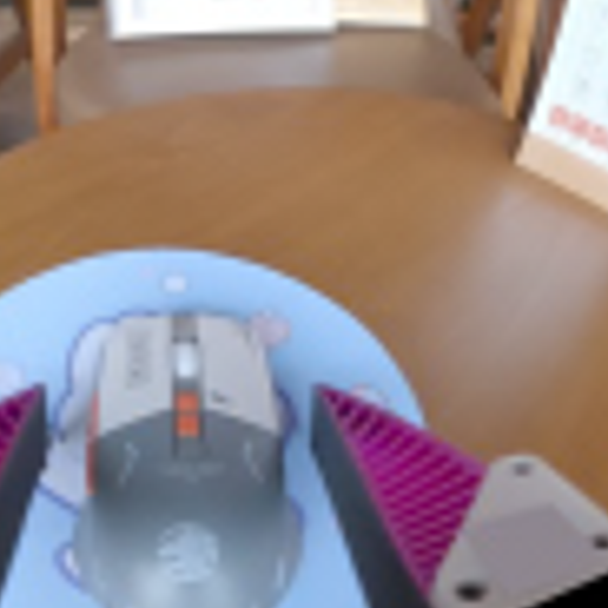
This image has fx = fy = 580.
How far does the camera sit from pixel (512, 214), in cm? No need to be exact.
33 cm
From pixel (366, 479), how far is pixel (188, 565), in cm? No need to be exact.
6 cm
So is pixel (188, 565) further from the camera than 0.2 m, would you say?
No
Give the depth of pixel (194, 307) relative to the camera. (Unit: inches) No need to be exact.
10 in
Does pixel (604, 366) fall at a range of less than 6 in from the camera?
No
